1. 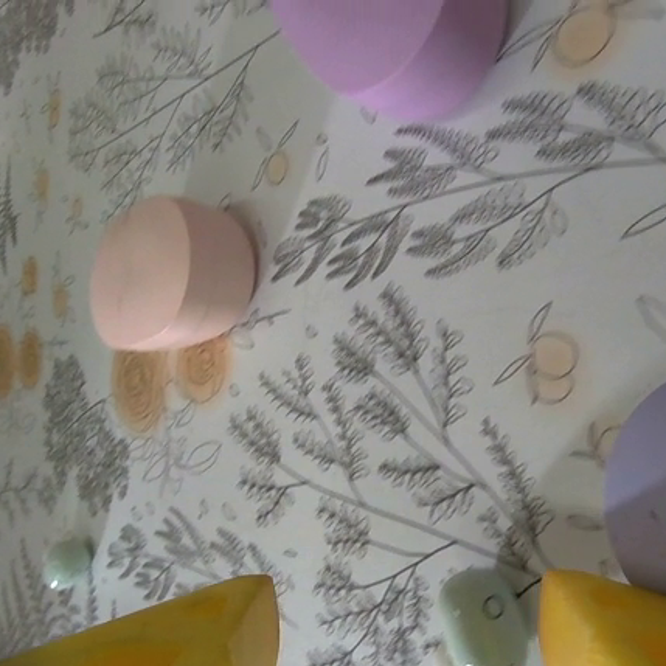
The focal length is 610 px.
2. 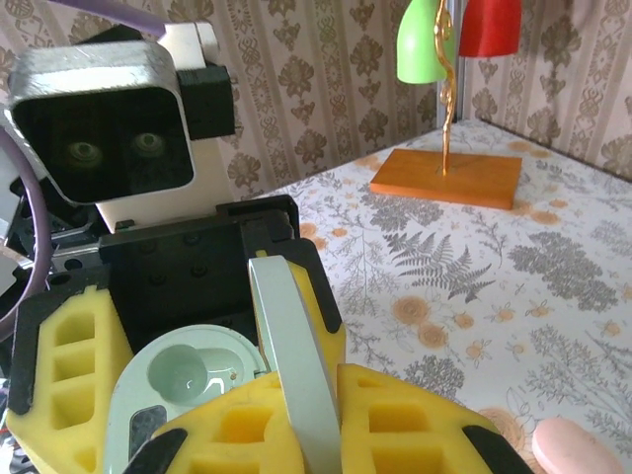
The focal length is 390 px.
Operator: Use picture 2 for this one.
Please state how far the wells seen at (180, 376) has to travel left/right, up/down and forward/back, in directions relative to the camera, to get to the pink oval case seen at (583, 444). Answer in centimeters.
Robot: right by 23.1cm, down by 11.5cm and forward by 17.7cm
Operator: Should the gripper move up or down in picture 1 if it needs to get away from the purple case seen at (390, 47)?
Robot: down
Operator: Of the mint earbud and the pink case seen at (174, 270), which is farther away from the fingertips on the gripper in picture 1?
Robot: the pink case
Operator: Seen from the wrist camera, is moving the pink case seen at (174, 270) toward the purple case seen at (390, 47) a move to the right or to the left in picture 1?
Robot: right
